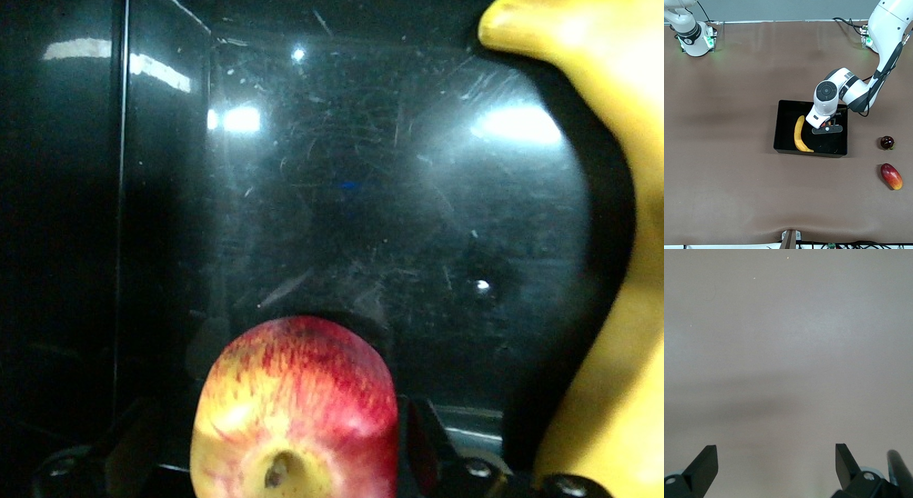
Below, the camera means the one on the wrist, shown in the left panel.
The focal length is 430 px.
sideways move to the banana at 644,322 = 11 centimetres to the right
